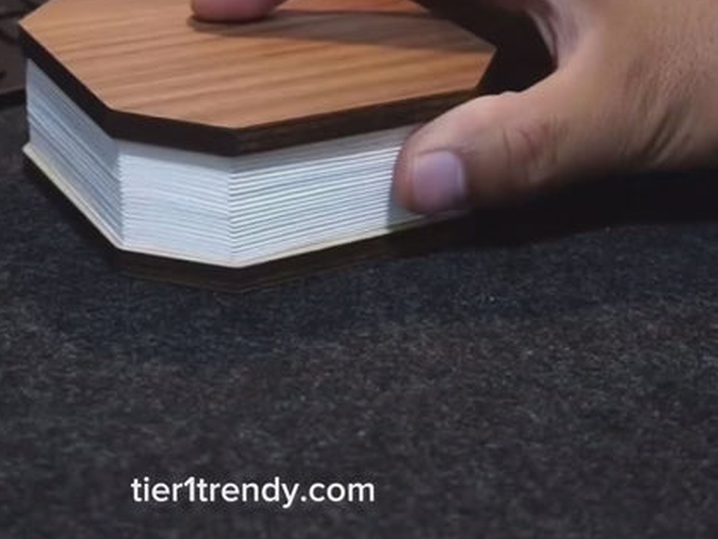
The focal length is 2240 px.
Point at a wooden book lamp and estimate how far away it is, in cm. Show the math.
Pixel: (236, 114)
Edges: (30, 124), (477, 86)
Size in pixels = √((477 - 30)² + (124 - 86)²) = 449 px
Actual size ≈ 10.9 cm
Distance from the camera = focal length × actual size / size in pixels = 2240 × 10.9 / 449 = 54.4 cm
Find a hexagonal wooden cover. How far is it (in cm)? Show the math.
Pixel: (250, 64)
Edges: (26, 54), (484, 71)
Size in pixels = √((484 - 26)² + (71 - 54)²) = 458 px
Actual size ≈ 11.4 cm
Distance from the camera = focal length × actual size / size in pixels = 2240 × 11.4 / 458 = 55.8 cm
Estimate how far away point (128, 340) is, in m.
0.517
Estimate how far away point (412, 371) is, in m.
0.509
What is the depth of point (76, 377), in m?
0.504
